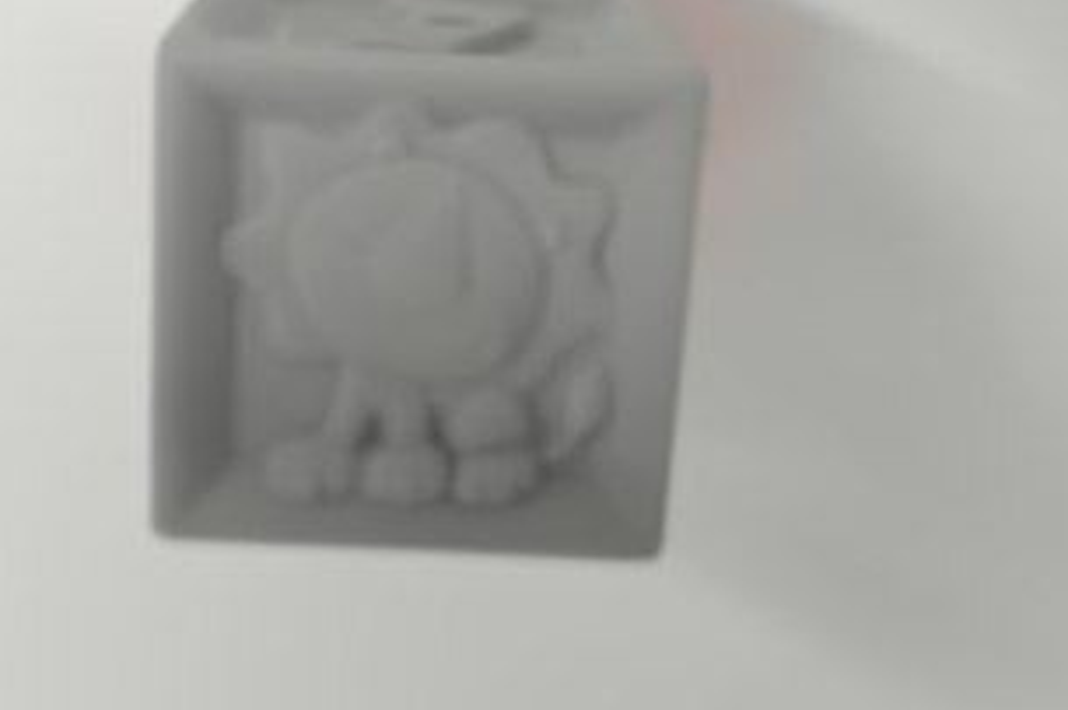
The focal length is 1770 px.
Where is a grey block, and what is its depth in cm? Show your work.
Pixel: (428, 169)
Edge pixels: (160, 241), (689, 266)
Apparent size = sqrt((689 - 160)^2 + (266 - 241)^2) = 530 px
Actual size ≈ 5.3 cm
Depth = focal length * actual size / apparent size = 1770 * 5.3 / 530 = 17.7 cm
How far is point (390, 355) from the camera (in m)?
0.18
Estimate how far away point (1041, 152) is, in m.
0.28
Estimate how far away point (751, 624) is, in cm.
30.6
